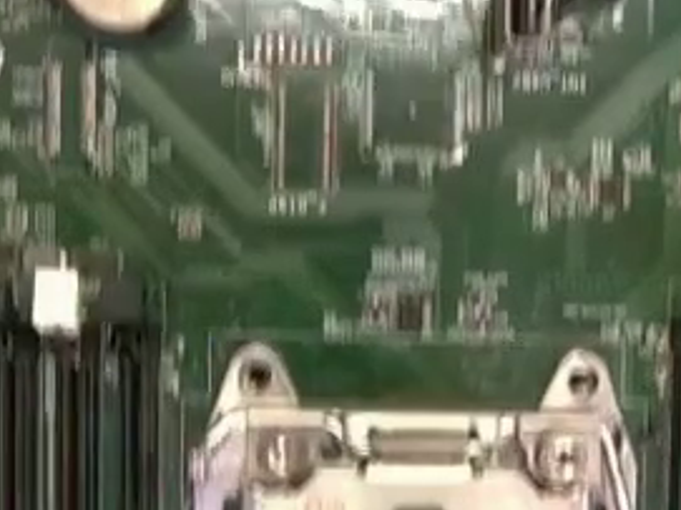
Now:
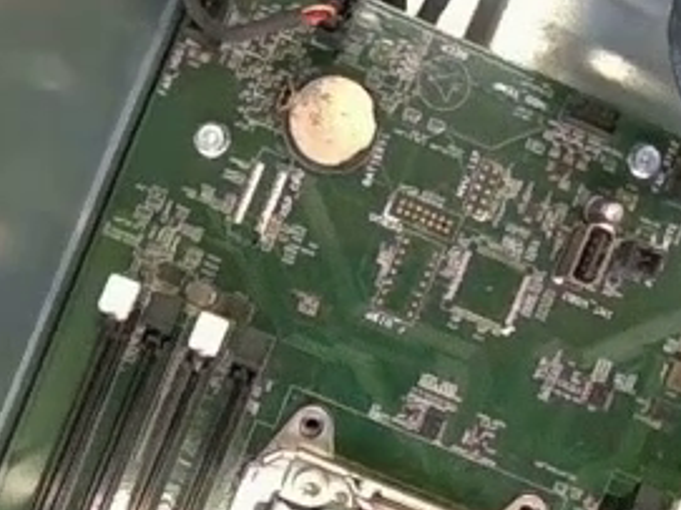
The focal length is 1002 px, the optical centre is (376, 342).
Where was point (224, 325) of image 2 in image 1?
[72, 279]
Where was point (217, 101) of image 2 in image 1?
out of view
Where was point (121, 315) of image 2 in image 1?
out of view
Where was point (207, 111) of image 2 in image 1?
out of view
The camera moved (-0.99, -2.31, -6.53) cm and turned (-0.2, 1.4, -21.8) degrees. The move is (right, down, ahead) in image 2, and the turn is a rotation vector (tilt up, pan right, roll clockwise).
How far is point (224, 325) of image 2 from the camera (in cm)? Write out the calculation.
Same point in image 1: (72, 279)
Lens distortion: small
With the camera's turn undone = (72, 279) rotated by (0.2, -1.4, 21.8) degrees = (92, 161)
Disparity in y = 161 − 325 = -164 px
Pixels from centre = 161 − 342 = -181 px
Depth = (focal length × move down − pixels from centre × move ahead) / disparity = (1002 × (-2.31) − (-181) × (-6.53)) / (-164) = (-2314.62 − 1181.93) / (-164) = -3496.55 / (-164) = 21.3 cm
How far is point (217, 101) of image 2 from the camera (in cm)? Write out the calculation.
Same point in image 1: out of view, so can't triangulate
Depth ≈ 22.8 cm
